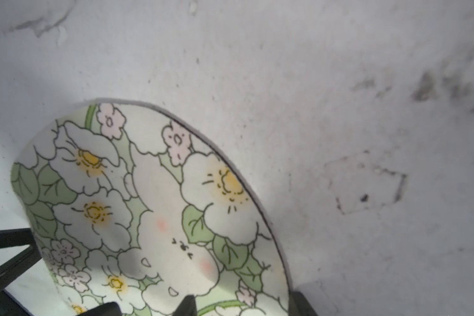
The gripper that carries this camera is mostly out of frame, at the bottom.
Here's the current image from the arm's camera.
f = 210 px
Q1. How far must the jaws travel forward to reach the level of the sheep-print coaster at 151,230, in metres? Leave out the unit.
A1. 0.026

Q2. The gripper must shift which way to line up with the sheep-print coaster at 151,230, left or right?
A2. left

